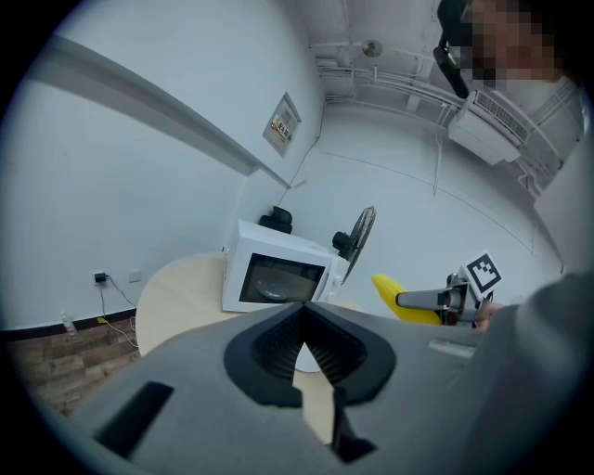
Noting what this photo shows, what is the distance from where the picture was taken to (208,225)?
1.10m

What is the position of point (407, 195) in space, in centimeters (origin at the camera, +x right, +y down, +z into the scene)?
(133.5, -49.5, 146.8)

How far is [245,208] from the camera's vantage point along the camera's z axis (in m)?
1.37

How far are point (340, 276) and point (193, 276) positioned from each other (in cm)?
58.0

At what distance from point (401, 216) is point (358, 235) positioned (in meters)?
0.81

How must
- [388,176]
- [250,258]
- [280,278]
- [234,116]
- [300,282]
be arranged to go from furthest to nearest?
[388,176] > [234,116] > [300,282] > [280,278] > [250,258]

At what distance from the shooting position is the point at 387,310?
1.50 m

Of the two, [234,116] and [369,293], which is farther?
[369,293]

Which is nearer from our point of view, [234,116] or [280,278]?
[280,278]

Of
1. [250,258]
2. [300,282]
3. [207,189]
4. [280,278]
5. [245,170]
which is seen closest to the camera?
[250,258]

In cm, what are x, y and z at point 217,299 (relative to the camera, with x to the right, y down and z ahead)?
(-28.2, 21.9, 41.1)

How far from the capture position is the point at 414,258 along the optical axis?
142.4 cm

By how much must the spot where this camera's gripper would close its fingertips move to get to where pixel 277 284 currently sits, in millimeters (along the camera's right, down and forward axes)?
(-84, 106, 322)

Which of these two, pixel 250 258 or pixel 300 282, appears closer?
pixel 250 258

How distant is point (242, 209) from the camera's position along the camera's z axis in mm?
1341

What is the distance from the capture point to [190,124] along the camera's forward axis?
0.64 meters

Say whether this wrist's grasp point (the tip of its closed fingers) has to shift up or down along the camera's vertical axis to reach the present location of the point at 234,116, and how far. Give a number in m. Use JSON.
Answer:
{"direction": "up", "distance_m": 0.887}

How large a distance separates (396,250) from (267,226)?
1562mm

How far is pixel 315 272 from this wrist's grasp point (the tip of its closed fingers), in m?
0.39

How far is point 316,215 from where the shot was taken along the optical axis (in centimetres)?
181.6

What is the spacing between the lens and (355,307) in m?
0.73

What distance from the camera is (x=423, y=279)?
1.37 metres

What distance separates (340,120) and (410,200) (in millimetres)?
1557

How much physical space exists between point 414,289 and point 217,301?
2.02 m

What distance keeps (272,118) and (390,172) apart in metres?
1.52

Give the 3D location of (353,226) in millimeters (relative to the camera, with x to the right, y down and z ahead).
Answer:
(648, -100, 1673)

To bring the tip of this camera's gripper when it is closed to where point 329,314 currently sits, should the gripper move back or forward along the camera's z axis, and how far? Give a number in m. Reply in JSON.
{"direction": "back", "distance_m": 0.023}
